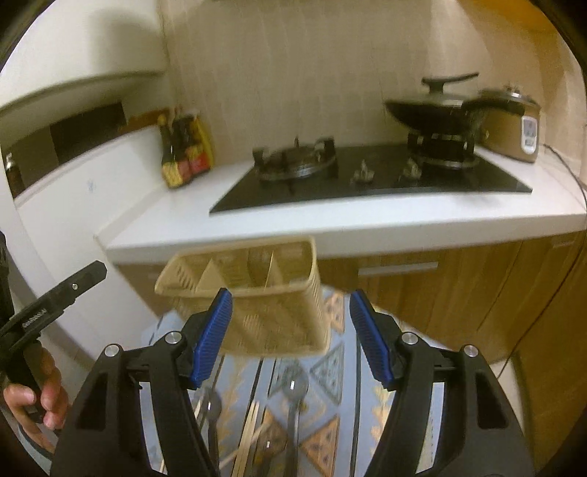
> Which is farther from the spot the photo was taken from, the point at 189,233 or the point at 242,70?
the point at 242,70
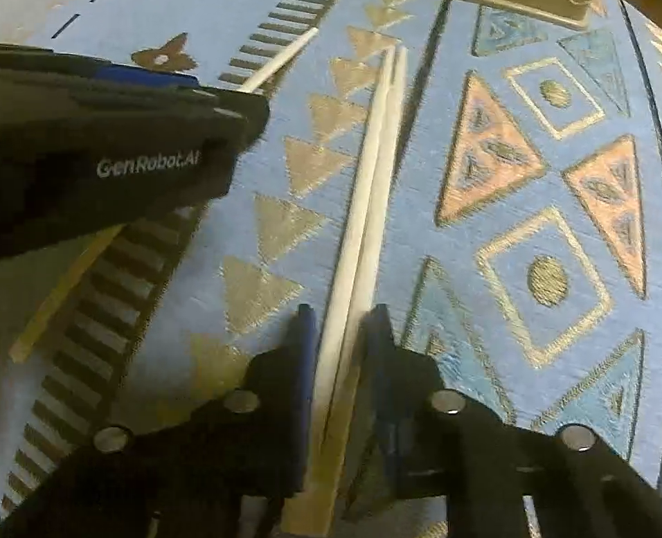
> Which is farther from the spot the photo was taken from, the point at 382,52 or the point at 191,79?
the point at 382,52
